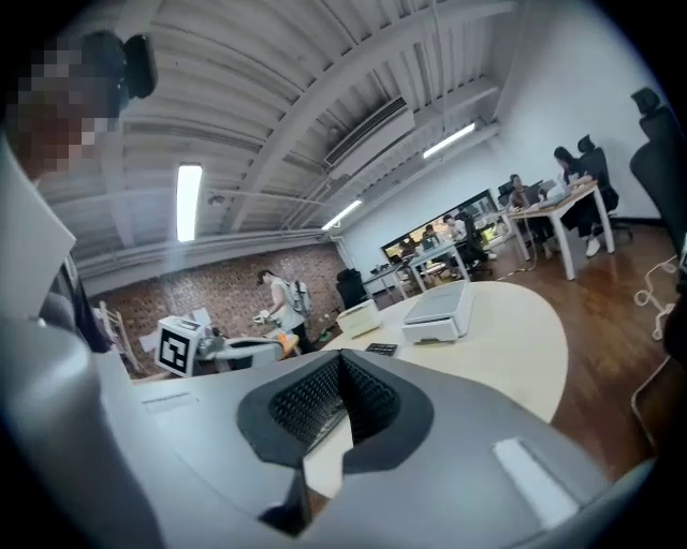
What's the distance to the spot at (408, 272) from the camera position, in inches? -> 153in.
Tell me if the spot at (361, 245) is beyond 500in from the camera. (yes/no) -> No.
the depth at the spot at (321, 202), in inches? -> 133in.
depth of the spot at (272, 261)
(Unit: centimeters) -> 360cm.
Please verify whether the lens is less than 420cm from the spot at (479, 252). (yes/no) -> Yes.
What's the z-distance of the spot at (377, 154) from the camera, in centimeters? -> 253cm.
